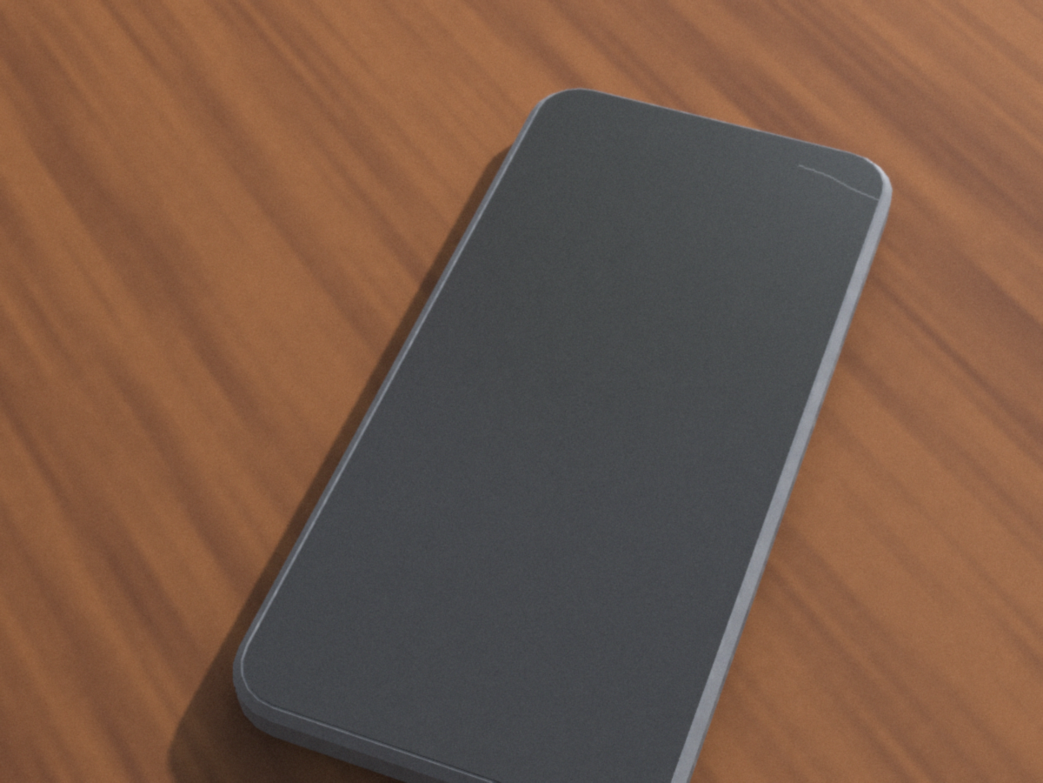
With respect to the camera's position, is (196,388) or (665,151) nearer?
(196,388)

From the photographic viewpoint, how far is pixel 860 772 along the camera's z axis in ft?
0.930

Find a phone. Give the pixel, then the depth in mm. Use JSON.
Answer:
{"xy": [574, 458], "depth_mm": 312}

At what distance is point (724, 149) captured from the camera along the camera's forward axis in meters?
0.358

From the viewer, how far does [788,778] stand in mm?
283

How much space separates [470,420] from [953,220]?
0.108 m

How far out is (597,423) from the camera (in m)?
0.316

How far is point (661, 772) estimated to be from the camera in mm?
275

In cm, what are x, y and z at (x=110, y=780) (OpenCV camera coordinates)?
(-6.4, 6.0, 28.4)

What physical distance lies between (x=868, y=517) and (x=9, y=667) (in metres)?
0.145

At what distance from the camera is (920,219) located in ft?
1.171

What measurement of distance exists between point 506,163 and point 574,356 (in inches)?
2.00

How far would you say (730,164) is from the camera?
355 mm

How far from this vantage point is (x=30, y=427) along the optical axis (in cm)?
32.8

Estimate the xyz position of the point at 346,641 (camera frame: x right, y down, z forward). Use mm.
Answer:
(-28, 40, 290)

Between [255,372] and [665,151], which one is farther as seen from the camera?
[665,151]

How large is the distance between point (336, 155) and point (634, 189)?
0.063 meters

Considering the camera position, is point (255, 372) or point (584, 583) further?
point (255, 372)
